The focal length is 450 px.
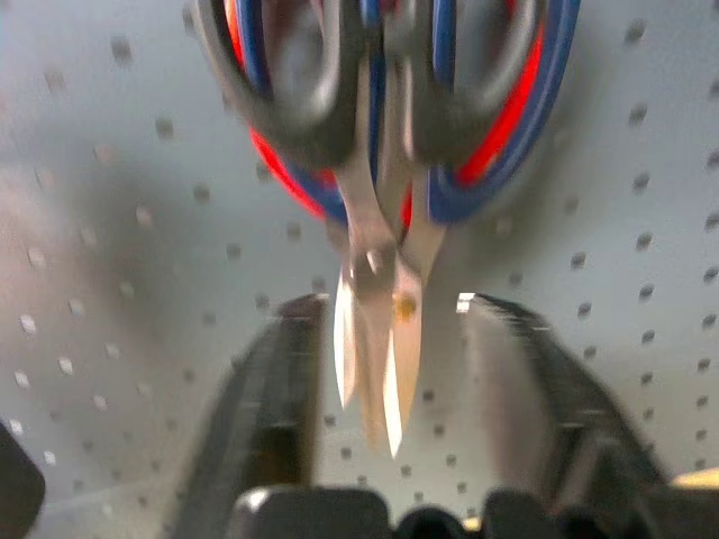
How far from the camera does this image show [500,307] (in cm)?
9.8

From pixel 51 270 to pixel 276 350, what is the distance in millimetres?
141

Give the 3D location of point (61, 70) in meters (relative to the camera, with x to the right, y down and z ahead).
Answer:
(-0.092, -0.062, 0.135)

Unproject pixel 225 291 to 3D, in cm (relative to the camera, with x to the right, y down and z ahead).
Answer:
(-5.3, 0.8, 17.5)

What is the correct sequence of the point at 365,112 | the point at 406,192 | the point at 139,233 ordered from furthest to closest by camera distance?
the point at 139,233
the point at 406,192
the point at 365,112

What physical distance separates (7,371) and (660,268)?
0.917ft

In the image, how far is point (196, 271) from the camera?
0.170m

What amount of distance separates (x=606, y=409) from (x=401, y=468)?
0.602 feet

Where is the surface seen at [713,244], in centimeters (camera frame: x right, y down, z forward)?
(13.4, -1.0, 16.5)

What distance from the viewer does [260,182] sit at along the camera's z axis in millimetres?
151

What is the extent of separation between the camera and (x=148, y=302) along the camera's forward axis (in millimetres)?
178

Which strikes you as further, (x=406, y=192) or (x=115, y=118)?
(x=115, y=118)

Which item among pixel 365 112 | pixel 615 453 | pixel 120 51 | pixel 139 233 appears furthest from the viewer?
pixel 139 233

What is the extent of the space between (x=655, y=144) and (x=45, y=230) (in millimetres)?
219

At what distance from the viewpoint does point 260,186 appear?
152mm

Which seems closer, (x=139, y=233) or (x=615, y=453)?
(x=615, y=453)

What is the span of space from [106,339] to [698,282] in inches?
9.65

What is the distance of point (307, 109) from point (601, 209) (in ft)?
0.406

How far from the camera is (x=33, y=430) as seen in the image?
21.2 cm

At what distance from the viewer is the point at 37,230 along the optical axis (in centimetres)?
16.3

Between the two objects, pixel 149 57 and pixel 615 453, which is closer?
pixel 615 453

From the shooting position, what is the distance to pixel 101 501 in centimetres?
23.8

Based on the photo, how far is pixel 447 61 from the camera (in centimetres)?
8.3
